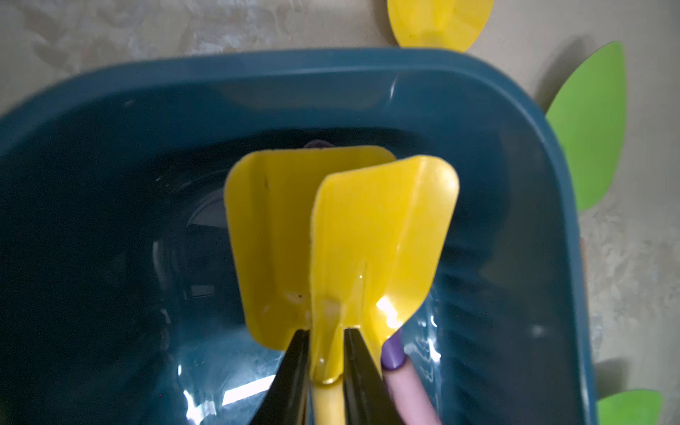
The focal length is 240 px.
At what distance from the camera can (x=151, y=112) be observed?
6.0cm

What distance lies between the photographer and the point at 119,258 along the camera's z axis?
8.6 centimetres

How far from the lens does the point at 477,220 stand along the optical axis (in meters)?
0.104

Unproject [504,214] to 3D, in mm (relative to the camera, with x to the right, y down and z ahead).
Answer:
(69, 3, 93)

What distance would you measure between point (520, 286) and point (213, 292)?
13.0 cm

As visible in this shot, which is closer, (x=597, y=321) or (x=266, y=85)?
(x=266, y=85)

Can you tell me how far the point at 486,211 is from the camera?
0.100 metres

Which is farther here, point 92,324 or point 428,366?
point 428,366

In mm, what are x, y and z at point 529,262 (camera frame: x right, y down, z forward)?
(75, 19, 88)

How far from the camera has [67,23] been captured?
0.317 ft

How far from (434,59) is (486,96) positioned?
0.072ft

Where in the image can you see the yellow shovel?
(379, 234)

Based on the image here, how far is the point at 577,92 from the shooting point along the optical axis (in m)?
0.155

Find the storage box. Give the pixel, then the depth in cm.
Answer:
(109,107), 5.3 cm

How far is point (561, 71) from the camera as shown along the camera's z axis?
0.160 meters

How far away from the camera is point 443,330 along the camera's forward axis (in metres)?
0.134

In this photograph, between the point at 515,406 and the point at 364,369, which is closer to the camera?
the point at 364,369

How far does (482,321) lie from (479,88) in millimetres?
98

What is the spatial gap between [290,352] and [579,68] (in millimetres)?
230
